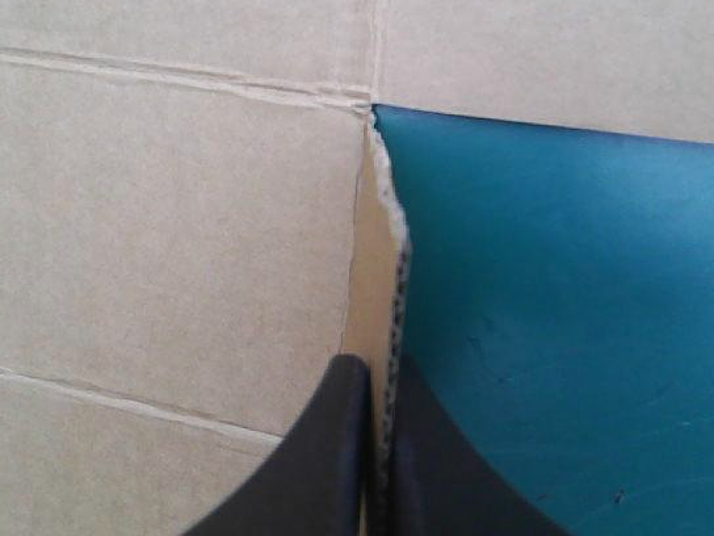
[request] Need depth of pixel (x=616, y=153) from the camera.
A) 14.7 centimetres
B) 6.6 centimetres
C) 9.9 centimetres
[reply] A) 14.7 centimetres
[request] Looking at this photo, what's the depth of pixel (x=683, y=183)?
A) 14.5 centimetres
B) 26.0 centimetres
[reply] A) 14.5 centimetres
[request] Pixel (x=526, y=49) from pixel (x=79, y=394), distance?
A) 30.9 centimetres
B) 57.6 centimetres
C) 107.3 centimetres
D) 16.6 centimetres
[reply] D) 16.6 centimetres
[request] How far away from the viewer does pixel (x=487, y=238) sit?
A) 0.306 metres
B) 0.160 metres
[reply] B) 0.160 metres
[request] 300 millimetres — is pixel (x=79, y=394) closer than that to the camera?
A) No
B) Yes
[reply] B) Yes
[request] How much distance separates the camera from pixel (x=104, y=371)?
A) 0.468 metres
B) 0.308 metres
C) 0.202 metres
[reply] C) 0.202 metres
